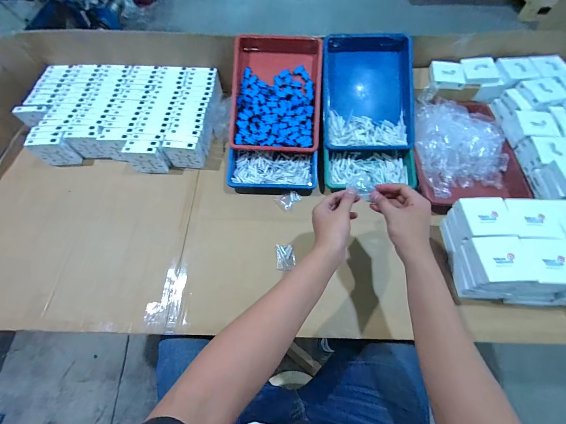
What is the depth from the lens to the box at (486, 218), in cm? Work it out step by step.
Opposite edges: (445, 218), (511, 213)
True size across the line of sight: about 13.7 cm
Size in the image = sqrt((511 - 445)^2 + (218 - 213)^2) = 66 px
Focal length: about 250 px
Distance from the camera = focal length * true size / size in the image = 250 * 13.7 / 66 = 51.9 cm
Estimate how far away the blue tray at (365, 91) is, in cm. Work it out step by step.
Opposite edges: (367, 34), (367, 150)
True size across the line of sight: about 31.7 cm
Size in the image = 150 - 34 = 116 px
Distance from the camera = focal length * true size / size in the image = 250 * 31.7 / 116 = 68.3 cm
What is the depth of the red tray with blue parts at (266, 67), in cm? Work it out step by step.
Opposite edges: (275, 36), (275, 151)
True size across the line of sight: about 31.8 cm
Size in the image = 151 - 36 = 115 px
Distance from the camera = focal length * true size / size in the image = 250 * 31.8 / 115 = 69.1 cm
